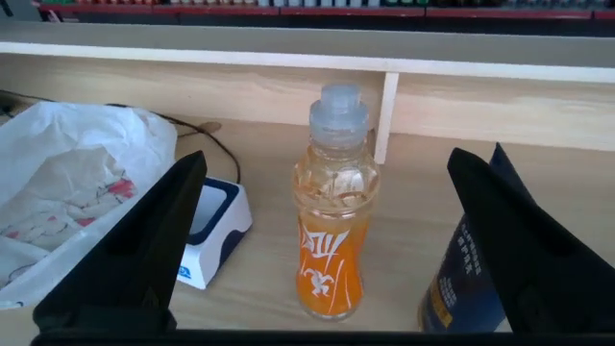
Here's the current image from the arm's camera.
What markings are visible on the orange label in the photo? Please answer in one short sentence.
The orange label bears white stylised markings.

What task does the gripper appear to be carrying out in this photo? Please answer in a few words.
Reaching to grasp a bottle

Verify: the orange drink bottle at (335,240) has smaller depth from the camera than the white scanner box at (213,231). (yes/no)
Yes.

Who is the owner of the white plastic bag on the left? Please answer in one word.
Unknown

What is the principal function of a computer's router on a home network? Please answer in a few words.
Directing data between networks

